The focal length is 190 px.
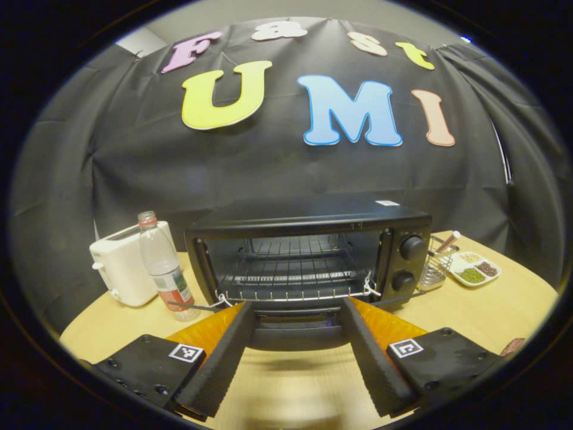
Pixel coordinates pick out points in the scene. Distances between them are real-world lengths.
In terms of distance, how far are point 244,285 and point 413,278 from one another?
0.309 metres

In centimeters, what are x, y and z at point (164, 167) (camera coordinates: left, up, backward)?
(42.8, 19.1, -55.2)

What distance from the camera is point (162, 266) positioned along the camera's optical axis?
0.255m

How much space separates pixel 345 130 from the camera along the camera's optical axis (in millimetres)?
544

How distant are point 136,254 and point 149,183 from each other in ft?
1.210

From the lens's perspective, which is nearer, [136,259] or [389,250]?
[389,250]

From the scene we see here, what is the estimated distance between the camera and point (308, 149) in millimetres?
560

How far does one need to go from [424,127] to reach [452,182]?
0.938 feet

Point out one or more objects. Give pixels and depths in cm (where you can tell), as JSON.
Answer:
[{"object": "black electric oven", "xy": [302, 224], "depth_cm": 22.8}, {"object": "white toaster", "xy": [126, 269]}, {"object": "small wire basket", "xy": [437, 266]}, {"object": "wire rack", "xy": [290, 278]}, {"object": "plastic bottle", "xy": [165, 269], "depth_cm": 25.9}]

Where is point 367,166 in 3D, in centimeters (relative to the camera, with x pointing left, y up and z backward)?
(-26.3, 18.2, -56.6)

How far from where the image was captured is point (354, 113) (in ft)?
1.745

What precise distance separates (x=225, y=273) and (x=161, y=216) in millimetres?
453

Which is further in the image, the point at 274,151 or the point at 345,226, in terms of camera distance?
the point at 274,151

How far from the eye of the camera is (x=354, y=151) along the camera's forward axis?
558 millimetres

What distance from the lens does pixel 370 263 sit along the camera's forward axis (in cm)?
27.3

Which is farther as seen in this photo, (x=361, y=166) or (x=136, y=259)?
(x=361, y=166)

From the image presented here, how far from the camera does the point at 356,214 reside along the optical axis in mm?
246

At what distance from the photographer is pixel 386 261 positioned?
0.239 m
